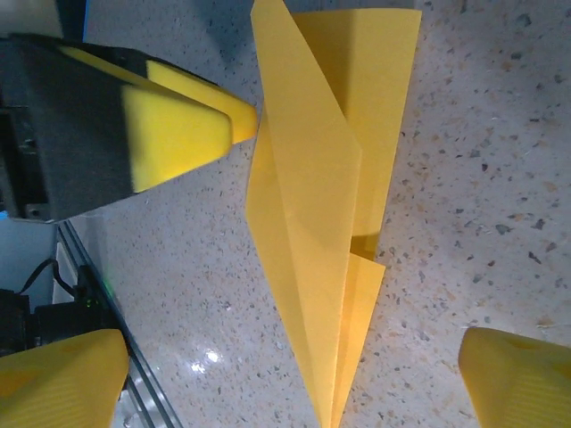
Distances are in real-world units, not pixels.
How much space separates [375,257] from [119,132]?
106 mm

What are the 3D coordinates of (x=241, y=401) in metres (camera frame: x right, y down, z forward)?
(-0.028, 0.114, 0.216)

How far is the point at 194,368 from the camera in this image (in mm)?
261

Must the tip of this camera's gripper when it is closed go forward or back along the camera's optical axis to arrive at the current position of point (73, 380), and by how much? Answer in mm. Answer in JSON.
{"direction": "back", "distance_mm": 20}

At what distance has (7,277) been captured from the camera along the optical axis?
636 mm

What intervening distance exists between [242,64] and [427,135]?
137 mm

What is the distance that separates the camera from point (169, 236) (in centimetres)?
29.4

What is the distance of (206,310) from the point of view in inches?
9.74

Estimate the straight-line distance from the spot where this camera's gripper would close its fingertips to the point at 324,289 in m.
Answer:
0.052

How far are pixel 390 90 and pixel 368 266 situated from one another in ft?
0.237

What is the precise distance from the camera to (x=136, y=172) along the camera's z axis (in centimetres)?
11.6

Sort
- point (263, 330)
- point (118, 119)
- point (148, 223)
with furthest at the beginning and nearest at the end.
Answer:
point (148, 223)
point (263, 330)
point (118, 119)

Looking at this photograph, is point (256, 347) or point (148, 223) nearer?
point (256, 347)

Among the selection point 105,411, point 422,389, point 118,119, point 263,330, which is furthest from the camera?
point 263,330

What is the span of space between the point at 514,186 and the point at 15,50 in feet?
0.515

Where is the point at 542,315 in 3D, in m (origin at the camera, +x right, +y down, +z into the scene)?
(0.076, 0.029, 0.103)

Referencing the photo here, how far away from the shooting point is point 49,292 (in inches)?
27.18

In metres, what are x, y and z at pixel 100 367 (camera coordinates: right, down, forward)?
(-0.045, 0.036, 0.083)

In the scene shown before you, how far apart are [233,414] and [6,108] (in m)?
0.203

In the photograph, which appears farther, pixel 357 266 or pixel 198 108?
pixel 357 266

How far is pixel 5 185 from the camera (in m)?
0.122

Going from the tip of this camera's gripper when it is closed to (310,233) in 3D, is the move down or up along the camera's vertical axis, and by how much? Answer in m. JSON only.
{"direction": "up", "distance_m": 0.028}

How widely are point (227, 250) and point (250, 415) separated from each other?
10.1cm

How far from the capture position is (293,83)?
0.461 feet

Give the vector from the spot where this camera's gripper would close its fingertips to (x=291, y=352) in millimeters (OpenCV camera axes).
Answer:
(1, 36, 90)

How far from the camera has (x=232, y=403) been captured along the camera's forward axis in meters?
0.222
